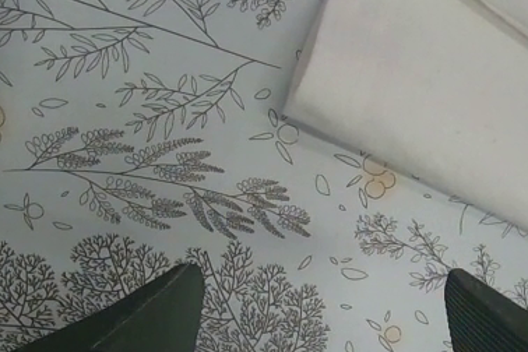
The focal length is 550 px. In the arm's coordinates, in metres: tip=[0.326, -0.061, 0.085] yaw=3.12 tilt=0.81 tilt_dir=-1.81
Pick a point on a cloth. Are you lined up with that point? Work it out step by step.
Cloth: at (439, 66)
Where the gripper would land if lowered vertically: (281, 243)
Error right in the image ≈ 0.063 m
Error up in the image ≈ 0.071 m
Image right, in the arm's axes = (cos(yaw), sin(yaw)) = (cos(3.12), sin(3.12)) = (-1.000, 0.022)
Image up, in the arm's axes = (-sin(yaw), cos(yaw)) = (-0.022, -1.000)
Move = error right · image right + error up · image up = 0.063 · (-1.000, 0.022) + 0.071 · (-0.022, -1.000) = (-0.065, -0.070) m
New position = tip + move = (0.326, -0.061) + (-0.065, -0.070) = (0.261, -0.131) m
Length of the move = √((-0.065)² + (-0.070)²) = 0.096 m
Lined up (within 0.02 m)? 0.096 ≥ 0.02, so no
